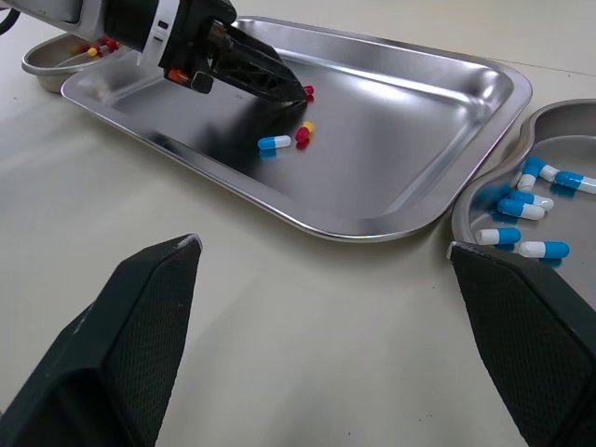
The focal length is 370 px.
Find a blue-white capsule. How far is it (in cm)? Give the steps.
Position in the image: (549, 250)
Edge pixels: (519, 250), (569, 250)
Apparent size = 569 - 519 = 50 px
Actual size ≈ 2.0 cm
Depth = focal length * actual size / apparent size = 370 * 2.0 / 50 = 14.8 cm
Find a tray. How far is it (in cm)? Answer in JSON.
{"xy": [408, 116], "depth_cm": 25.6}
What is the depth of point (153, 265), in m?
0.074
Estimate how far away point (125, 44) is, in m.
0.226
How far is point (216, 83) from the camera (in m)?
0.321
